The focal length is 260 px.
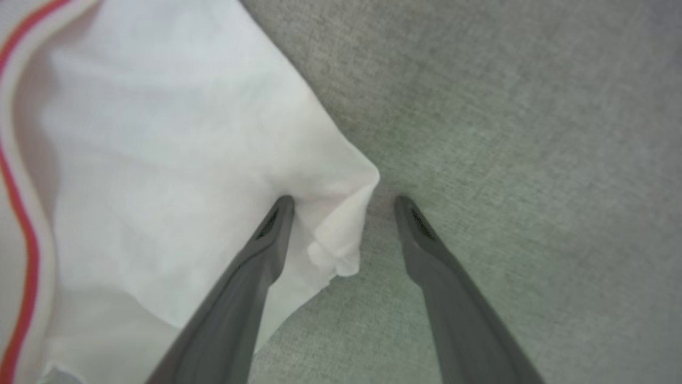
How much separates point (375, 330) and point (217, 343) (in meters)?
0.07

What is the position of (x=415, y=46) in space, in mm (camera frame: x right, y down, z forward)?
(22, -41, 74)

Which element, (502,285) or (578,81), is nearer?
(578,81)

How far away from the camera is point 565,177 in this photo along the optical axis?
0.09 m

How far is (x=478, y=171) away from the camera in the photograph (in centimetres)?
8.7

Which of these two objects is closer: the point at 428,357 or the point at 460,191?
the point at 460,191

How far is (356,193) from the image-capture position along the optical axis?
88 mm

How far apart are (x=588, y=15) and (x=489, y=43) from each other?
34mm

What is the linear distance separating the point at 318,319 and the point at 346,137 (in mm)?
73

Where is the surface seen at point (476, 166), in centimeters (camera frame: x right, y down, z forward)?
(4.6, -0.8, 8.7)

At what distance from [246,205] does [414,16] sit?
0.08 metres

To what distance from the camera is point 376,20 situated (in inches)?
2.82

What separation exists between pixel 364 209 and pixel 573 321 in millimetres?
117

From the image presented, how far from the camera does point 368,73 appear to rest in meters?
0.08

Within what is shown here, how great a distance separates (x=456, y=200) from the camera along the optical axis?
0.09 metres

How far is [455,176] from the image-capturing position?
0.09 m

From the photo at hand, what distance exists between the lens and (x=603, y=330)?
0.386ft

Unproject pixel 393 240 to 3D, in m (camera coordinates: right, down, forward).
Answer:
(0.020, 0.019, 0.094)

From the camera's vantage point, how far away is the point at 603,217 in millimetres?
97

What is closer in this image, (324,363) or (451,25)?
(451,25)

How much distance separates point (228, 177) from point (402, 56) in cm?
6.9
